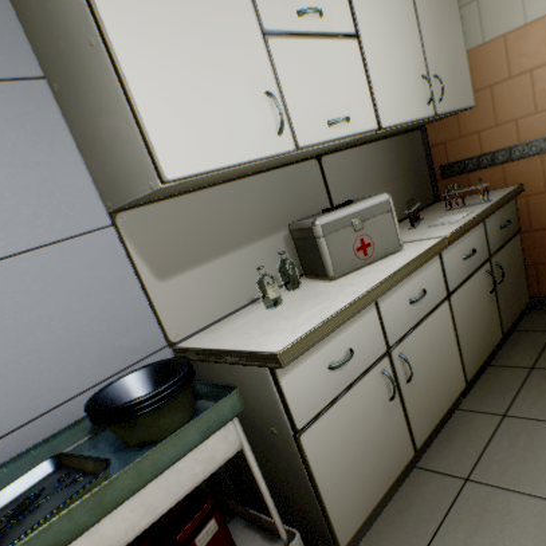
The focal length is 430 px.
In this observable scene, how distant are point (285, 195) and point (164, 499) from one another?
155 cm

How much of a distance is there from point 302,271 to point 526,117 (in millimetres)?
1910

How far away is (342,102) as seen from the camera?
6.36ft

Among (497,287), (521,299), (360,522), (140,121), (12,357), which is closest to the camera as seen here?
(140,121)

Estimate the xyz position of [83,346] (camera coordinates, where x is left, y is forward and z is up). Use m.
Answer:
(0.64, 1.54, -0.27)

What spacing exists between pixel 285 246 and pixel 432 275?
75 cm

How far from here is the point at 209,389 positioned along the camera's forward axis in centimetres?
139

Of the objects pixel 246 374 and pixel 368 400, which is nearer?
pixel 246 374

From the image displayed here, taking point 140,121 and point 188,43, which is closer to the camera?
point 140,121

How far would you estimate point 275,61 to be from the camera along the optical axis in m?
1.69

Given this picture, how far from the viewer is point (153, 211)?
5.81 feet

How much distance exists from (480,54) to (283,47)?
1840 mm

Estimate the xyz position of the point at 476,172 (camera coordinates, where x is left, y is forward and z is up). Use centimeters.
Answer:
(-150, 311, 72)

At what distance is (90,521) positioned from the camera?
37.3 inches

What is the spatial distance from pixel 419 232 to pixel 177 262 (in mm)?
1323

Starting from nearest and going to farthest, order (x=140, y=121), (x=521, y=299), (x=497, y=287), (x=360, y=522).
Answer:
1. (x=140, y=121)
2. (x=360, y=522)
3. (x=497, y=287)
4. (x=521, y=299)

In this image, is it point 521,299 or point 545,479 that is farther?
point 521,299

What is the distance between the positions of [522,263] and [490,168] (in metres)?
0.72

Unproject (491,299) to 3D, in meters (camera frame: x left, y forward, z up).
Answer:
(-1.36, 2.52, -0.17)

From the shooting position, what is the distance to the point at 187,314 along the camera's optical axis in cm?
181

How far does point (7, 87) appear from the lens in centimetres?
152

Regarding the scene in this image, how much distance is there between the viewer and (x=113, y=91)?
1348 mm

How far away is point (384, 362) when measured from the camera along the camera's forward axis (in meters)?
1.73
